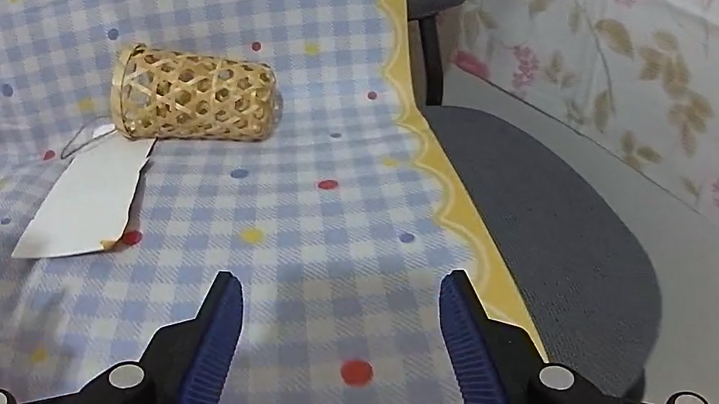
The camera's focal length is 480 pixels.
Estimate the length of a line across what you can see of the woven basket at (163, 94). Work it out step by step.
True size ≈ 7.2 cm
Opposite edges: (193, 137), (195, 54)
Size in the image = sqrt((195 - 193)^2 + (137 - 54)^2) = 83 px
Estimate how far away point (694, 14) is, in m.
0.335
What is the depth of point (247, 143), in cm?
42.4
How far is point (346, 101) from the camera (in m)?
0.476
